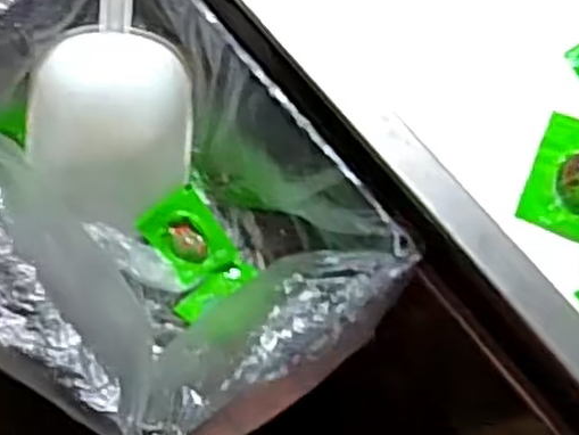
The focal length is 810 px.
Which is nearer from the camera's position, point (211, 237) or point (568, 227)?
point (568, 227)

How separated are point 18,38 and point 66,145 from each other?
0.411 feet

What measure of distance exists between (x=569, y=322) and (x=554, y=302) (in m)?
0.018

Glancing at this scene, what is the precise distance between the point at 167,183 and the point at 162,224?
0.047 m

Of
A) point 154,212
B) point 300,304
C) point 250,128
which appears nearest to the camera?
point 300,304

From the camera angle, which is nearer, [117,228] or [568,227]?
[568,227]

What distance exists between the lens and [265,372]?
693 mm

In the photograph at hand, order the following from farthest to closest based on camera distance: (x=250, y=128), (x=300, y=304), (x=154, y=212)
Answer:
(x=154, y=212)
(x=250, y=128)
(x=300, y=304)

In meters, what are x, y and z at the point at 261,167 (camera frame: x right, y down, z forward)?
(-0.032, -0.052, 0.847)

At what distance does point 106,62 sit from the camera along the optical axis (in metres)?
0.836

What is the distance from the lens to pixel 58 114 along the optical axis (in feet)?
2.763

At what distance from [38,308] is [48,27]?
31.0cm

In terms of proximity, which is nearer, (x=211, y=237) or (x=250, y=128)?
(x=250, y=128)

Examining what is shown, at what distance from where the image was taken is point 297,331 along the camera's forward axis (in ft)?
2.329

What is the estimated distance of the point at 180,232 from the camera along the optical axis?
914mm

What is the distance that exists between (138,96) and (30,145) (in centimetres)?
13.0

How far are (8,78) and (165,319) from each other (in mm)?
316

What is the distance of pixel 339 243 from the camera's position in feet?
2.850

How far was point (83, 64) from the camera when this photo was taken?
83.3 centimetres

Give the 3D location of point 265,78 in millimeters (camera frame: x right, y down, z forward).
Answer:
(-24, -133, 773)

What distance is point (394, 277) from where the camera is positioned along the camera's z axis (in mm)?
736

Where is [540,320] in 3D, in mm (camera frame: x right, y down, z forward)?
(191, 79, 682)

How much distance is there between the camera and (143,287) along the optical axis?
888mm
